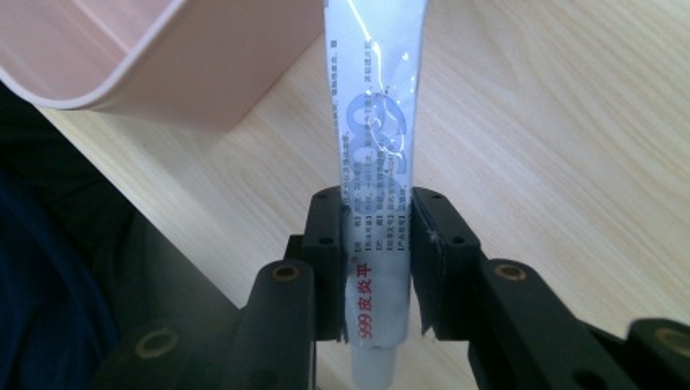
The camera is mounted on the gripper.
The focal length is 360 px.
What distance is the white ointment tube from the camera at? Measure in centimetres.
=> 9.2 centimetres.
